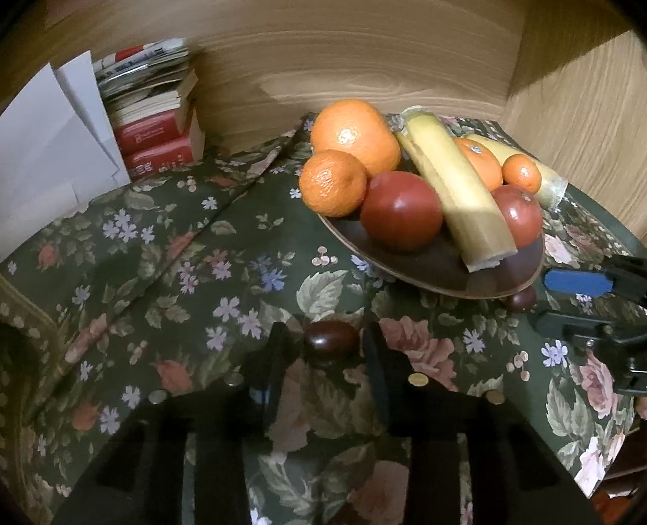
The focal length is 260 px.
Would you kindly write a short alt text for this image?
A black gripper reaches over a dark floral cloth toward a small brown oval item, with a plate of colourful produce behind it.
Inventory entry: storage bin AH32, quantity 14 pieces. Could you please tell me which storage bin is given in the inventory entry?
The storage bin given is AH32.
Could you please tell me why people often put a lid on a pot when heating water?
A lid keeps heat and steam in, so the water boils sooner and less energy is used.
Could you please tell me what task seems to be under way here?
The gripper appears to be picking up or putting down a small dark oval item on the cloth.
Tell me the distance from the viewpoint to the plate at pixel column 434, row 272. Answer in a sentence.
The depth of the plate at pixel column 434, row 272 is 13.7 centimeters.
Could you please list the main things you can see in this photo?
Plate, orange and red produce, pale yellow stalks, small dark oval items, books, papers, patterned cloth, black grippers.
